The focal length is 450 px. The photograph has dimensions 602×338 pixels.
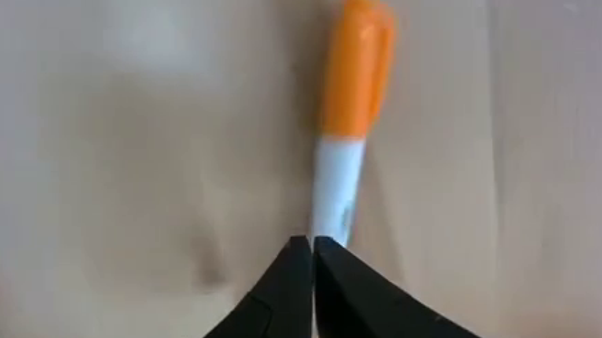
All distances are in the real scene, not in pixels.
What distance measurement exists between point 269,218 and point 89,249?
0.06 meters

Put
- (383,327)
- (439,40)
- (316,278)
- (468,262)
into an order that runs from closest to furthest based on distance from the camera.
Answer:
(383,327), (316,278), (439,40), (468,262)

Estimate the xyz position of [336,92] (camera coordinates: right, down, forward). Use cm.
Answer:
(0.9, -2.0, 12.1)

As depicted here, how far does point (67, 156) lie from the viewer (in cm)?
12.8

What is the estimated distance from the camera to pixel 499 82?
0.429ft

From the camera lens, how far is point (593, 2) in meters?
0.13

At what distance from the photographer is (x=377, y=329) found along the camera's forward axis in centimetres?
6.4

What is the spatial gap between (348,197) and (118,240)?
0.07 metres

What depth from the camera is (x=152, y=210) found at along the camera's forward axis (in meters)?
0.14

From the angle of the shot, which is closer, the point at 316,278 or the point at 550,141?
the point at 316,278

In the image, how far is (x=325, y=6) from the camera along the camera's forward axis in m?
0.12

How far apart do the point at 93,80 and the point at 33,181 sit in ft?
0.12

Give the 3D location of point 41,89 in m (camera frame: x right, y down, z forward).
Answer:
(-0.072, -0.022, 0.122)

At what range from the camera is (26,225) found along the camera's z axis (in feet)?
0.44

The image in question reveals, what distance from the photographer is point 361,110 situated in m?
0.12

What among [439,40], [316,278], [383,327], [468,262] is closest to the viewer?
[383,327]

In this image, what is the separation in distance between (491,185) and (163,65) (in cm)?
10.4

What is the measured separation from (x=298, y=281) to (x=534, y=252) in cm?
10.4

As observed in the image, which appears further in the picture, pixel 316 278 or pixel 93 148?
pixel 93 148

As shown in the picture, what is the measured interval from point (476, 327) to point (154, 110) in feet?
0.43

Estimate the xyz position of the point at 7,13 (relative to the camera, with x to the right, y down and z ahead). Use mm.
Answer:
(-78, -41, 115)

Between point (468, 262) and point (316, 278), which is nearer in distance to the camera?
point (316, 278)

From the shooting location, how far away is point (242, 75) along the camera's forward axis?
4.92 inches
